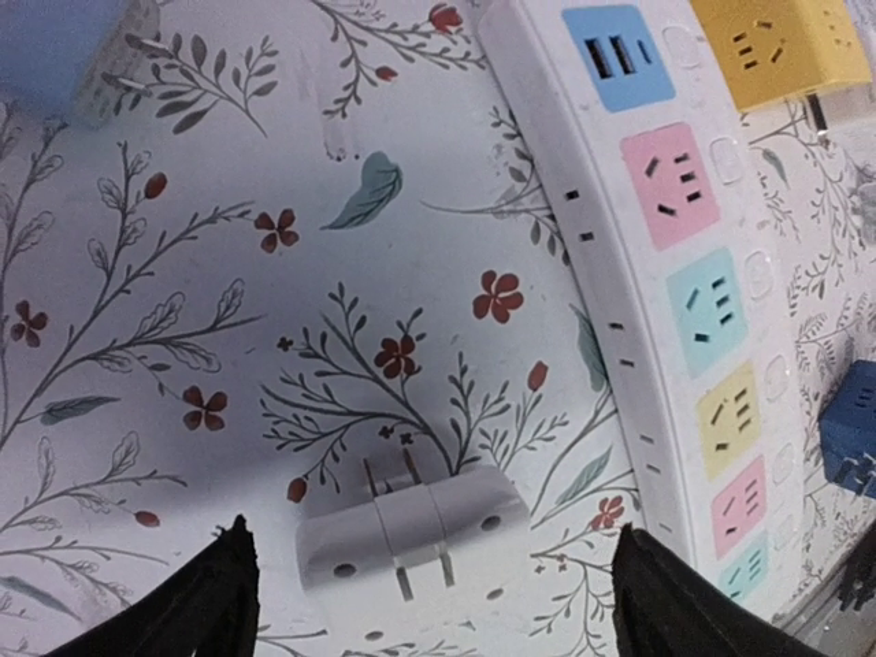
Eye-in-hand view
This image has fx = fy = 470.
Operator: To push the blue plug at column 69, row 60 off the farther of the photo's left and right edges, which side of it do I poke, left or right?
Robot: left
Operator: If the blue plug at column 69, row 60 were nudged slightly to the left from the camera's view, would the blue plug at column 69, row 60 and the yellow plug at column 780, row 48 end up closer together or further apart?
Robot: further apart
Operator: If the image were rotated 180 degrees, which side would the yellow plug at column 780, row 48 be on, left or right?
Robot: left
